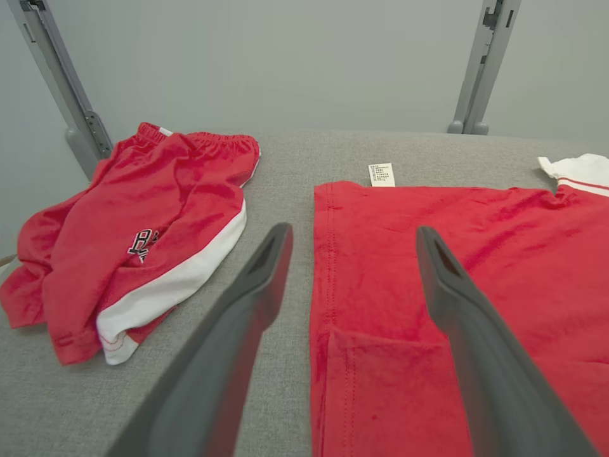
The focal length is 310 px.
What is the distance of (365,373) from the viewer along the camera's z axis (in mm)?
193

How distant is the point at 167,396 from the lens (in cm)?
5.9

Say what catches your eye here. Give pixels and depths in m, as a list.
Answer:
- shorts (141, 222): 0.282 m
- garment (509, 286): 0.227 m

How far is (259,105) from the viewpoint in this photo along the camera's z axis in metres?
0.815

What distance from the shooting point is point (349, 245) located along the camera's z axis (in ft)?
0.848

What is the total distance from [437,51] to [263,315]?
2.636ft

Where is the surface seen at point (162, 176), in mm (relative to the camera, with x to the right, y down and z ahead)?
(-140, -53, 323)

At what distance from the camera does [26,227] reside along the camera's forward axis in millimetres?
284

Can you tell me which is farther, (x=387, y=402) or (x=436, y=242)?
(x=387, y=402)

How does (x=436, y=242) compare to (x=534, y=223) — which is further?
(x=534, y=223)

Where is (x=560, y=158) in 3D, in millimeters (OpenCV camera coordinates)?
(351, -96, 375)

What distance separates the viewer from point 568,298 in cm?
21.5

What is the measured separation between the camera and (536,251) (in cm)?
24.7

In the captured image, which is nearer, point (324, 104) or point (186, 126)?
point (324, 104)

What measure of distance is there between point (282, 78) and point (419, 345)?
0.733 meters

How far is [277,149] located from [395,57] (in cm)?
48.5

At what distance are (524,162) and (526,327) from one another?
259 mm

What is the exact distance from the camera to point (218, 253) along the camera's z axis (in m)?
0.267
